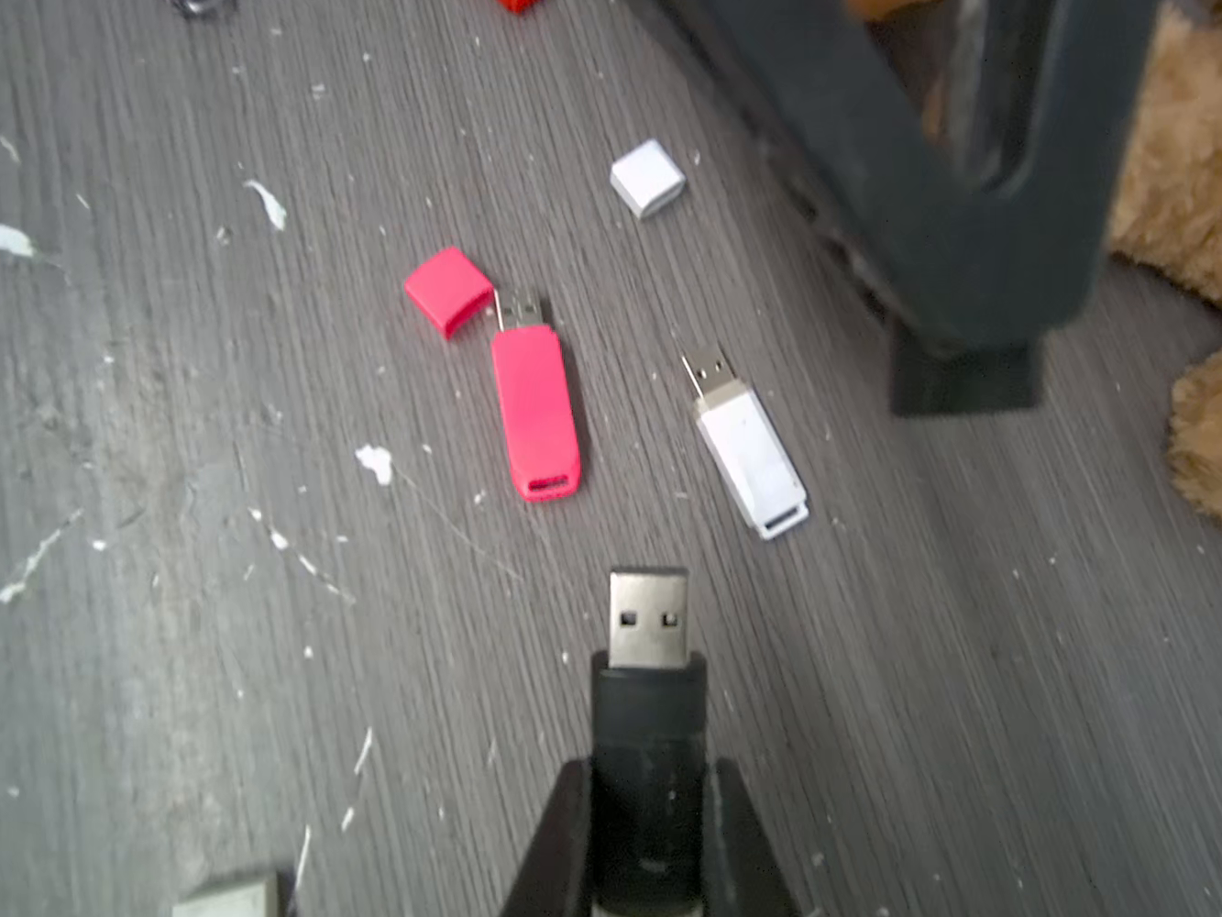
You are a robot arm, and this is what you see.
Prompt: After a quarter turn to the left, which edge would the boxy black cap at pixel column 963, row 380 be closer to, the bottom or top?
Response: Top.

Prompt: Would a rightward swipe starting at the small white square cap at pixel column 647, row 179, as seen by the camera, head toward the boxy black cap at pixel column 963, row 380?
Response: Yes.

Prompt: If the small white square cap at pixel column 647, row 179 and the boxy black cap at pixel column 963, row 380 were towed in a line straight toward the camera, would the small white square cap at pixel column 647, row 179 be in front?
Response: No.

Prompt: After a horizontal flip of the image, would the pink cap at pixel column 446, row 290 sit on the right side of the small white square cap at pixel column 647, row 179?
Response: Yes.

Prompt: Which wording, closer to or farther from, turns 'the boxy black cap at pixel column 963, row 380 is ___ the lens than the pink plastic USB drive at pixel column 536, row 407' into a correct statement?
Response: Closer to.

